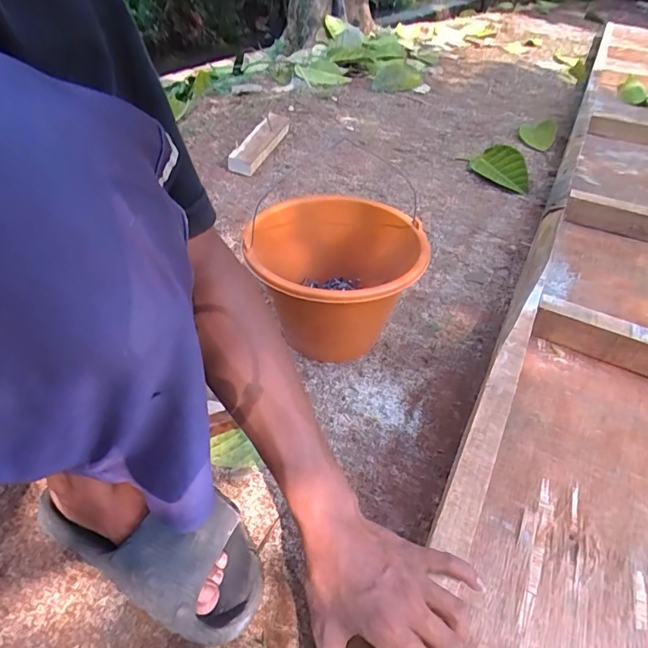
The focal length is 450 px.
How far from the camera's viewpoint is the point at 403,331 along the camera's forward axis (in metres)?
0.727

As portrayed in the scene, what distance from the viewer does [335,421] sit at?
1.973ft

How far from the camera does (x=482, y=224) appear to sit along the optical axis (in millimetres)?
954

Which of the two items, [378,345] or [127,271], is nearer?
[127,271]

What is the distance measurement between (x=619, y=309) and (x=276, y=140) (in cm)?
90.1

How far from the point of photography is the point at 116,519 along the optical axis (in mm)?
421

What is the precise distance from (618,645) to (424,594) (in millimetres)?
205

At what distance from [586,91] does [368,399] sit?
5.366 ft

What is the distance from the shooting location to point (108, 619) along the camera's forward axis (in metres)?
0.432

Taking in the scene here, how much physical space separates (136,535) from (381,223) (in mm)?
506

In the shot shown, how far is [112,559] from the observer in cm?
42.3

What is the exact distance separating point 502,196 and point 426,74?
1147 mm

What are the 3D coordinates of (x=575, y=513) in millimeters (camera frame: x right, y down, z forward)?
(271, 204, 488)

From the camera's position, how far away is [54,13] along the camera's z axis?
0.597 ft

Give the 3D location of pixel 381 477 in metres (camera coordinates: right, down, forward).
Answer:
(0.070, 0.186, 0.550)

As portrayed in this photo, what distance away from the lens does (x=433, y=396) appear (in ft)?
2.102

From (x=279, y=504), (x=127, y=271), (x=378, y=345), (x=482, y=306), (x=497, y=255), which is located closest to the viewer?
(x=127, y=271)

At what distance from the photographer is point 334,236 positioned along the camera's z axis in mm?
708

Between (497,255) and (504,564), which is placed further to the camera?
(497,255)

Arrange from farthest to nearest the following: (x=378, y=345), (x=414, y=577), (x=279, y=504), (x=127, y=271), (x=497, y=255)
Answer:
(x=497, y=255) → (x=378, y=345) → (x=279, y=504) → (x=414, y=577) → (x=127, y=271)

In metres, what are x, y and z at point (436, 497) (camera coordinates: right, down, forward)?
(0.131, 0.203, 0.531)

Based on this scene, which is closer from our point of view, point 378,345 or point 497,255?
point 378,345

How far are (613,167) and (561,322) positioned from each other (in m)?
0.817
